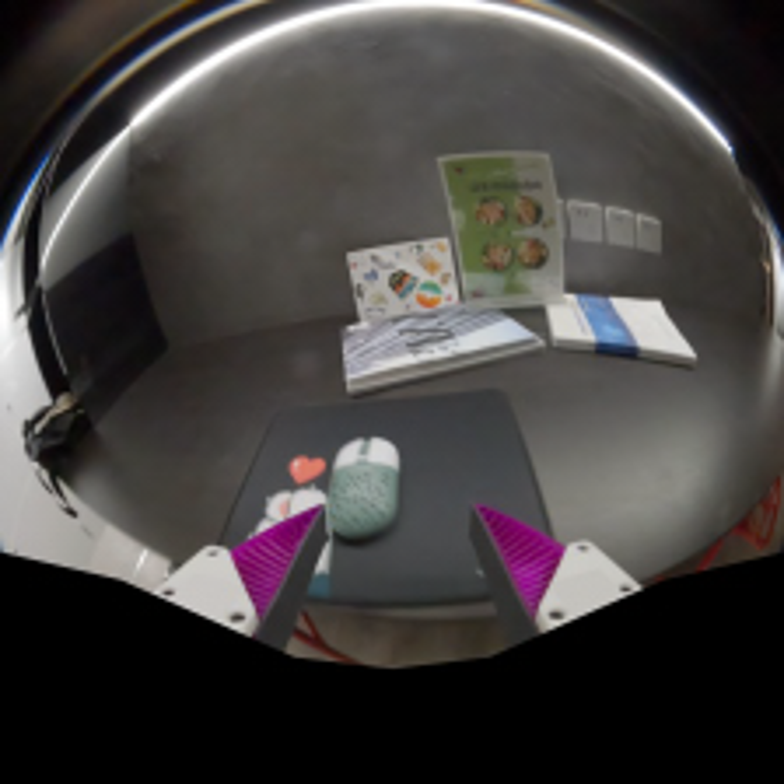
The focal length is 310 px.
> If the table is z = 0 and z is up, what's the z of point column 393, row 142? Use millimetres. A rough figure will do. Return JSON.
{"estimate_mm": 377}
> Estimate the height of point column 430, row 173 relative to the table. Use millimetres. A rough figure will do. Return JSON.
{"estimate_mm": 295}
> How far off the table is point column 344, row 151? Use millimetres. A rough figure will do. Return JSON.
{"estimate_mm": 377}
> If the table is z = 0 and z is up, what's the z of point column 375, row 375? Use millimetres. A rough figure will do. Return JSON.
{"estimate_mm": 16}
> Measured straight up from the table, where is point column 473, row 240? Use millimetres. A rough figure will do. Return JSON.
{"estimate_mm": 151}
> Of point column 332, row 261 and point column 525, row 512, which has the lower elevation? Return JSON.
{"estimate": "point column 525, row 512"}
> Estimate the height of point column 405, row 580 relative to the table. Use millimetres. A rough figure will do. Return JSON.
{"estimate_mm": 0}
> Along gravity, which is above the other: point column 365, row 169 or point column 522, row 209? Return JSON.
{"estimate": "point column 365, row 169"}
